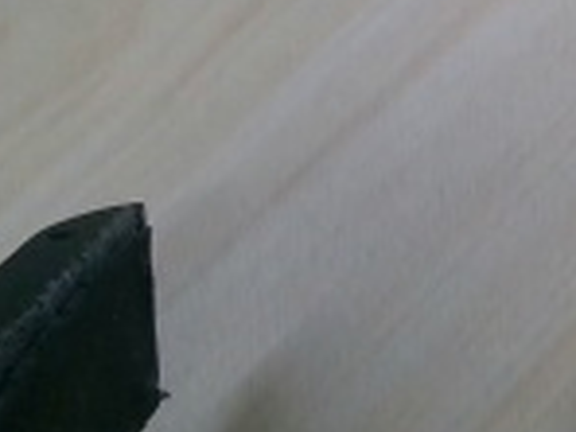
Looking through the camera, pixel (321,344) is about 125 millimetres away.
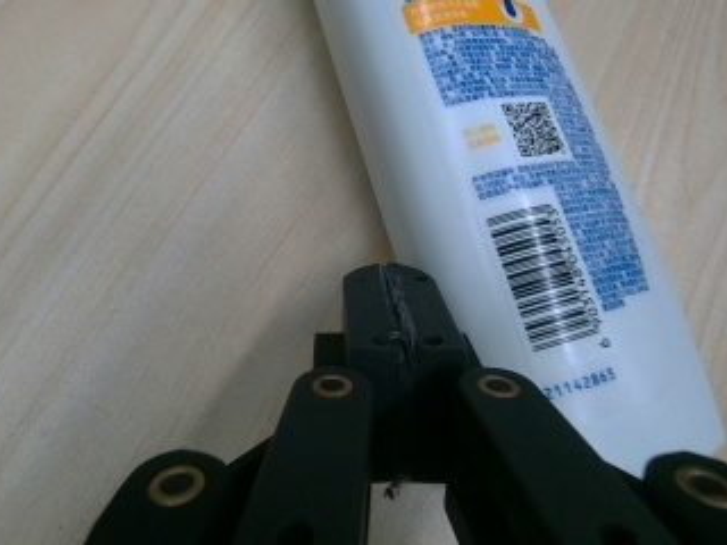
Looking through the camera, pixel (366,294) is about 87 millimetres away.
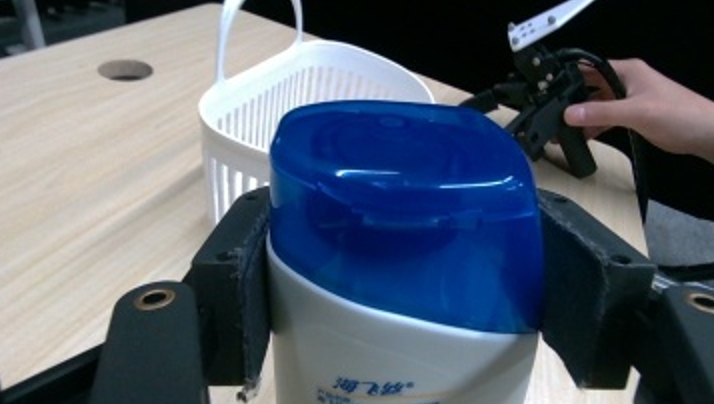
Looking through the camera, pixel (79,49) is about 439 millimetres away.
